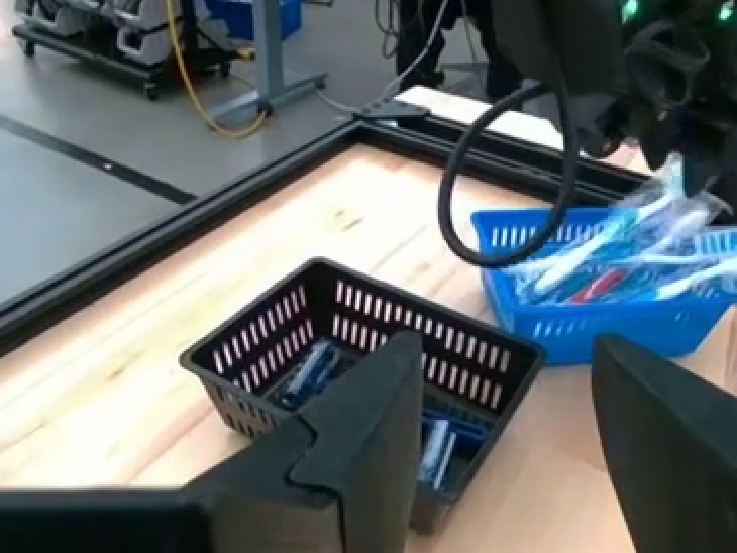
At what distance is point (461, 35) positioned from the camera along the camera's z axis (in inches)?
99.24

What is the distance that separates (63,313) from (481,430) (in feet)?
0.887

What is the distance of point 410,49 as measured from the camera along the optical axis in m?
2.281

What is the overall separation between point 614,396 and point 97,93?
321.8 cm

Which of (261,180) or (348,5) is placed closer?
(261,180)

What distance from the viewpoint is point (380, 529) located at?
7.8 cm

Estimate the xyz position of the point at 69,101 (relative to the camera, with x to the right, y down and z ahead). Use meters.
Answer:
(-1.243, -0.737, 2.890)

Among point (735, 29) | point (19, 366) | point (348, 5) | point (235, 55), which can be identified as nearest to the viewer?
point (735, 29)

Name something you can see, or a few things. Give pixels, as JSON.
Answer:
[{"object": "blue bin", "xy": [610, 321]}, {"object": "black bin", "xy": [346, 370]}]

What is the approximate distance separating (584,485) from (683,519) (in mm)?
287

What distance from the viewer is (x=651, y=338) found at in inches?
15.45

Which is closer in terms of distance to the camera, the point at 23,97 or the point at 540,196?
the point at 540,196

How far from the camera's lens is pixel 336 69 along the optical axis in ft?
10.887

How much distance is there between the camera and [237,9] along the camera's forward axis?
314.2 cm

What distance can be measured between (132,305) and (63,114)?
2.666 meters

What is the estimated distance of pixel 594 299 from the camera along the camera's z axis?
0.381 m

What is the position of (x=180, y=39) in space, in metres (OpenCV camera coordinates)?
(-0.796, -1.021, 2.889)

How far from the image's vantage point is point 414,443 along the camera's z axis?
99 mm
